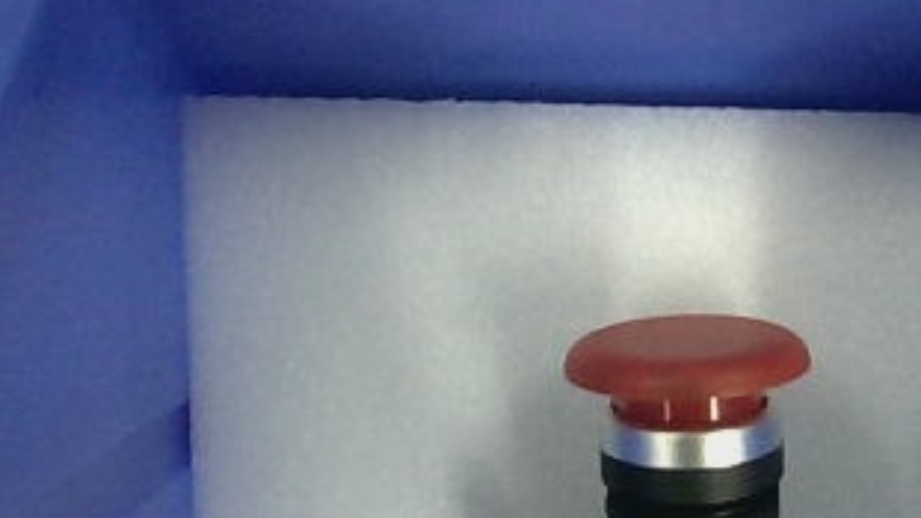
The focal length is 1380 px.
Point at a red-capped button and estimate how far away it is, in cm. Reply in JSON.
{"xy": [673, 371], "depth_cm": 20.7}
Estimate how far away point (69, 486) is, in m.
0.18
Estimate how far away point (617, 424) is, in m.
0.21
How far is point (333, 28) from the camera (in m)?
0.21
